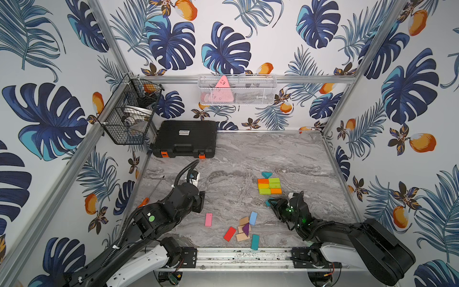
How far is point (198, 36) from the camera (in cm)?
80.8
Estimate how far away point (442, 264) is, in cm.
55.3
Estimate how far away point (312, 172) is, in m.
1.042
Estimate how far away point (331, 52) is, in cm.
86.8
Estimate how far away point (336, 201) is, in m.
0.927
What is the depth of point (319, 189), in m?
0.965
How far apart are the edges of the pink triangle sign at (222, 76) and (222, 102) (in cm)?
13.1
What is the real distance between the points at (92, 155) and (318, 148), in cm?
120.6
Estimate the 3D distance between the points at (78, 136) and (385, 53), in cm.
130.0
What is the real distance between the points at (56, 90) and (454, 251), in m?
1.296
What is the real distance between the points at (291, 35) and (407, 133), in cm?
61.7
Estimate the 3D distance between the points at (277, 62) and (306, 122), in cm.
50.8
